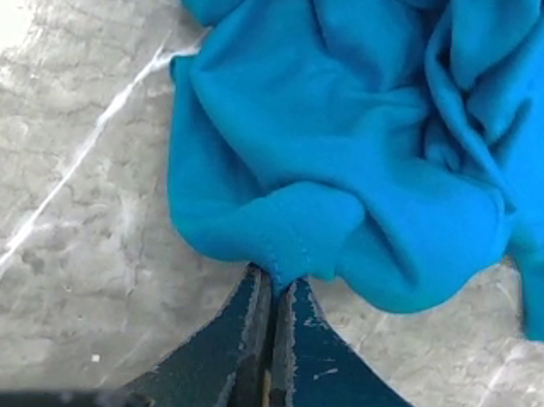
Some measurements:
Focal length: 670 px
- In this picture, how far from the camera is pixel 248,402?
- About 8.1 cm
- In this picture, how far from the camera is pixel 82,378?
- About 22.8 cm
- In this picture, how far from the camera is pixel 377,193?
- About 17.7 cm
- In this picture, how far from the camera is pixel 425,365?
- About 28.3 cm
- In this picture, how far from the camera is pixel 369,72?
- About 20.5 cm
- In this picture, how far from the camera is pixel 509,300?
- About 29.7 cm
